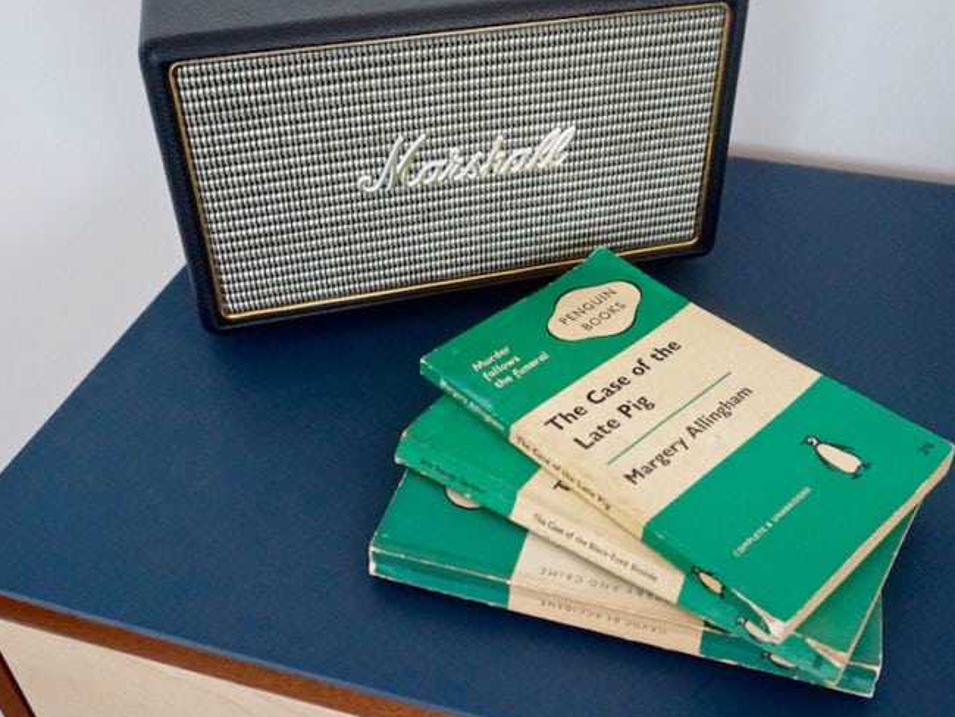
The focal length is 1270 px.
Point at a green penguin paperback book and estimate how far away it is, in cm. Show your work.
Pixel: (697, 435)
Edges: (475, 328), (886, 531)
Size in the image = sqrt((886 - 475)^2 + (531 - 328)^2) = 458 px
Actual size: about 17.6 cm
Distance from the camera = focal length * actual size / size in the image = 1270 * 17.6 / 458 = 48.8 cm
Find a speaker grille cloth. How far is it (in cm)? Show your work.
Pixel: (462, 103)
Edges: (196, 188), (710, 107)
Size in the image = sqrt((710 - 196)^2 + (188 - 107)^2) = 520 px
Actual size: about 22.5 cm
Distance from the camera = focal length * actual size / size in the image = 1270 * 22.5 / 520 = 55.0 cm
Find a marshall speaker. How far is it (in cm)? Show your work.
Pixel: (434, 94)
Edges: (157, 125), (736, 62)
Size in the image = sqrt((736 - 157)^2 + (125 - 62)^2) = 582 px
Actual size: about 25.1 cm
Distance from the camera = focal length * actual size / size in the image = 1270 * 25.1 / 582 = 54.8 cm
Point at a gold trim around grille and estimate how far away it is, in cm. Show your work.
Pixel: (467, 278)
Edges: (197, 215), (716, 115)
Size in the image = sqrt((716 - 197)^2 + (215 - 115)^2) = 529 px
Actual size: about 23.6 cm
Distance from the camera = focal length * actual size / size in the image = 1270 * 23.6 / 529 = 56.7 cm
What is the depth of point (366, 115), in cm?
52.4
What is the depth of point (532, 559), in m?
0.464
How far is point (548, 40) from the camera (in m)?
0.532
